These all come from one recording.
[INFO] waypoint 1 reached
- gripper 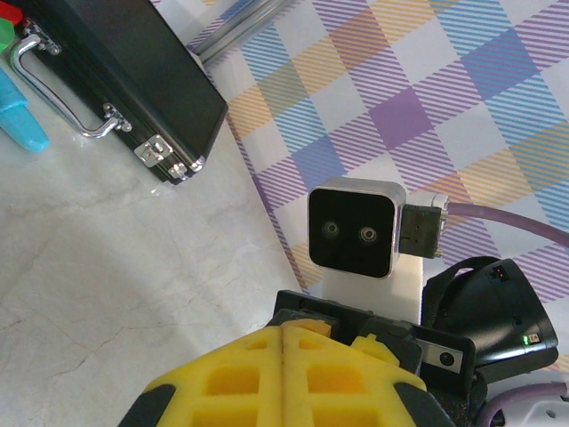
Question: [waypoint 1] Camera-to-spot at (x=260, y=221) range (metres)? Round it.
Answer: About 0.64 m.

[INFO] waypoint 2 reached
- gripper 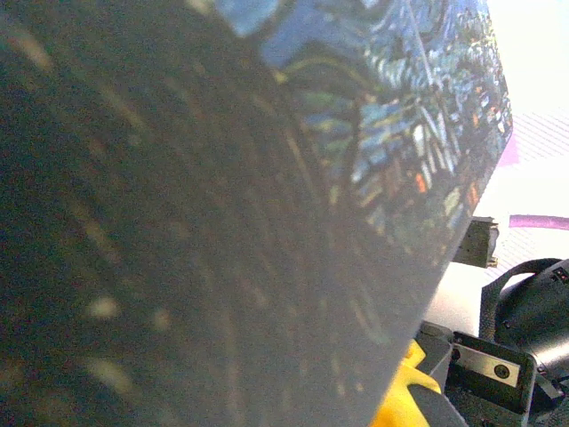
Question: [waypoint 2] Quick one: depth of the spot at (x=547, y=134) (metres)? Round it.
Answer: About 0.60 m.

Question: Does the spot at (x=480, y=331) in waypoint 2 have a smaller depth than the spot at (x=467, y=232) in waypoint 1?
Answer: Yes.

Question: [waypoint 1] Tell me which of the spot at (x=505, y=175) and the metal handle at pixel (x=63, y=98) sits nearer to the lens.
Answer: The metal handle at pixel (x=63, y=98).

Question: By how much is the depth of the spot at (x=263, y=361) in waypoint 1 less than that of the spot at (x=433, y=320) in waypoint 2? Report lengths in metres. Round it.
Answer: 0.10 m.

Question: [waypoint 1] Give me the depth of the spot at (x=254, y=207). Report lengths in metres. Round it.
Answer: About 0.65 m.

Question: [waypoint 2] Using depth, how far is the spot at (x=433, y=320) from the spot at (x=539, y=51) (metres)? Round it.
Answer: About 0.66 m.

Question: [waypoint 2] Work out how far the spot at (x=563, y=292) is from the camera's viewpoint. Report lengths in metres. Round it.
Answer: About 0.20 m.

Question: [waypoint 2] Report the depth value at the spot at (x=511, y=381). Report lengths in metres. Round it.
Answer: About 0.15 m.

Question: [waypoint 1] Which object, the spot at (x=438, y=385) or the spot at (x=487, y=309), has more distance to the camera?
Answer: The spot at (x=487, y=309).

